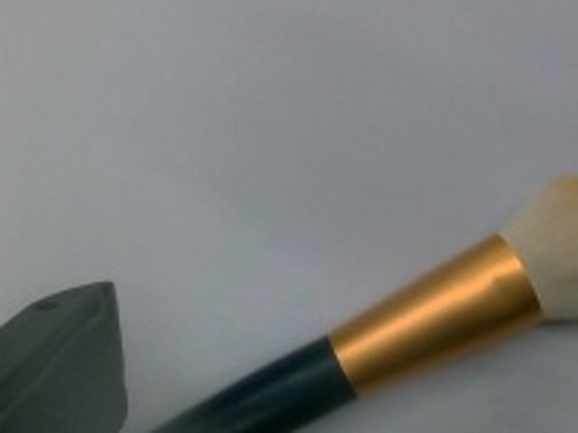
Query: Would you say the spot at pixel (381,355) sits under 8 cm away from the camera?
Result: No
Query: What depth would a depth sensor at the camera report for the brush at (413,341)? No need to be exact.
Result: The brush at (413,341) sits 14 cm from the camera.
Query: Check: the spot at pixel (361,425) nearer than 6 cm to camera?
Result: No
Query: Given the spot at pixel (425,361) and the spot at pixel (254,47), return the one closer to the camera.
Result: Comparing the spot at pixel (425,361) and the spot at pixel (254,47), the smaller distance from the camera belongs to the spot at pixel (425,361).
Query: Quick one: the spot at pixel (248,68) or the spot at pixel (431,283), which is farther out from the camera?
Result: Of the spot at pixel (431,283) and the spot at pixel (248,68), the one with the larger depth is the spot at pixel (248,68).
